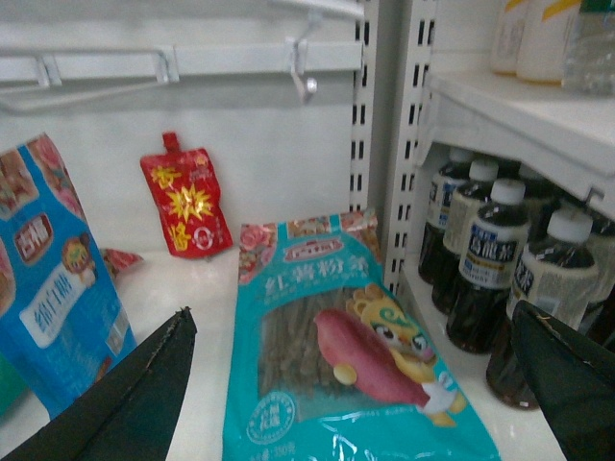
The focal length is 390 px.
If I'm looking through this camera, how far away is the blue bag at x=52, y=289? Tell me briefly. The blue bag at x=52, y=289 has a depth from the camera of 28.6 centimetres.
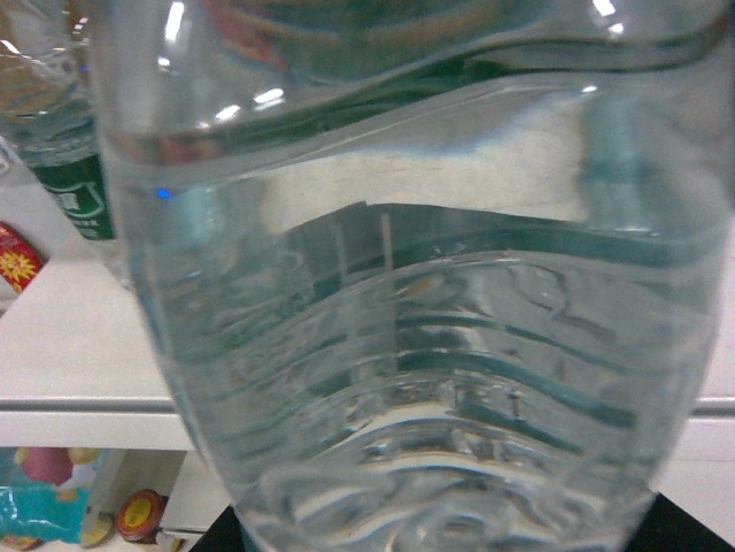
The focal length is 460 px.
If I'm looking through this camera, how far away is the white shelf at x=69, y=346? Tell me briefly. The white shelf at x=69, y=346 has a depth from the camera of 32.6 centimetres.
